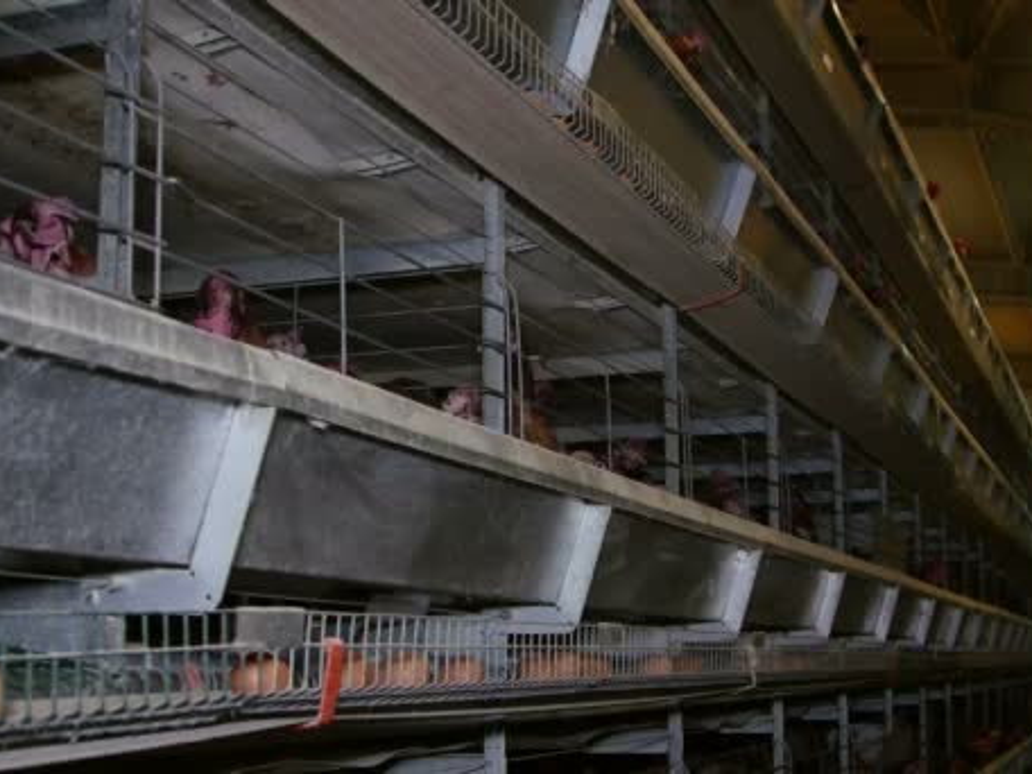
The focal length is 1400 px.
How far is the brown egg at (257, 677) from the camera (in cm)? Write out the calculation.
Opposite edges: (229, 674), (292, 674)
Actual size ≈ 9.3 cm
Size in pixels = 292 − 229 = 63 px
Distance = focal length × actual size / size in pixels = 1400 × 9.3 / 63 = 206.7 cm
